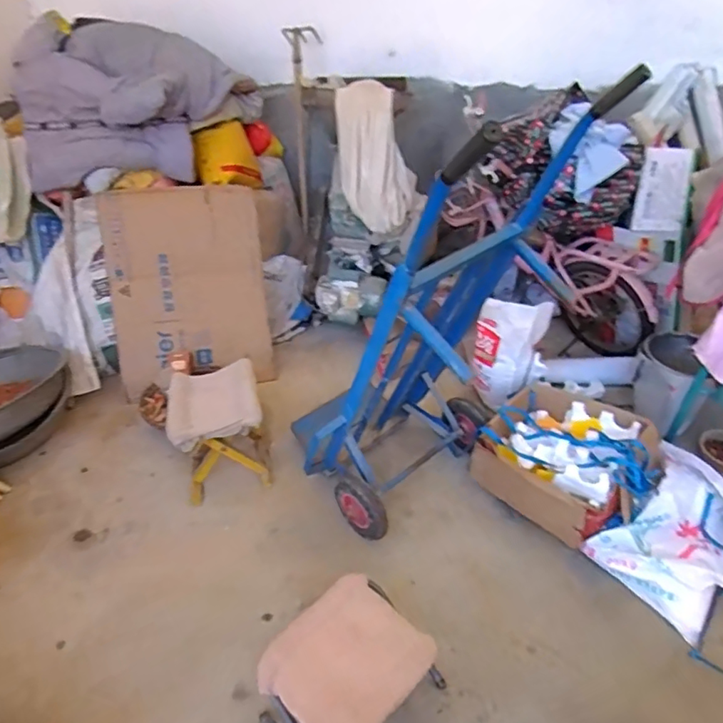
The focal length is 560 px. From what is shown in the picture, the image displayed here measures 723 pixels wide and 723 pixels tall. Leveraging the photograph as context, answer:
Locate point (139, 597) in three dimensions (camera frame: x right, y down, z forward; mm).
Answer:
(-607, 646, 1521)

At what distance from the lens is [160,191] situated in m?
2.066

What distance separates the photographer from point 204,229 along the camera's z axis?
2134 mm

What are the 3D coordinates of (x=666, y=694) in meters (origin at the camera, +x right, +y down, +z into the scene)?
(0.718, 0.784, 1.311)

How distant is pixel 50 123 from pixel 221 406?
3.811 feet

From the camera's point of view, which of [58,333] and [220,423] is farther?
[58,333]

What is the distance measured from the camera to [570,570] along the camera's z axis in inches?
60.59

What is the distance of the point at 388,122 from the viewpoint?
1862 millimetres

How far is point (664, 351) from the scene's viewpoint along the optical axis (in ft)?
5.868

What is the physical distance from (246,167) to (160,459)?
1173mm

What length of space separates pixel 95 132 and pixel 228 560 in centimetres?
149.2

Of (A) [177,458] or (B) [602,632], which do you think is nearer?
(B) [602,632]

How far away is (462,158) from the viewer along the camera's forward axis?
82.2 cm

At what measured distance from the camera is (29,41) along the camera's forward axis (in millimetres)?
1787

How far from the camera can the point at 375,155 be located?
6.477ft

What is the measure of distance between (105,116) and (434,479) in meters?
1.636

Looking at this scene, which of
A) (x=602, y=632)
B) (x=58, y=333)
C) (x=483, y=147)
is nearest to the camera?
(x=483, y=147)

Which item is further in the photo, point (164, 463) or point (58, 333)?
point (58, 333)

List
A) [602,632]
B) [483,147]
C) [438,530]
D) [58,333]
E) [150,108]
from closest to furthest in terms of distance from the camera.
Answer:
[483,147] < [602,632] < [438,530] < [150,108] < [58,333]

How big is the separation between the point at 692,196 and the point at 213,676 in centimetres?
195.1

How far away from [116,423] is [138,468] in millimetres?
251

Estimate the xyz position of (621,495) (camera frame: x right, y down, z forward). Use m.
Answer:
(0.693, 0.358, 1.484)

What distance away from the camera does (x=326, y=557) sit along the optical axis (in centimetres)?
161.1
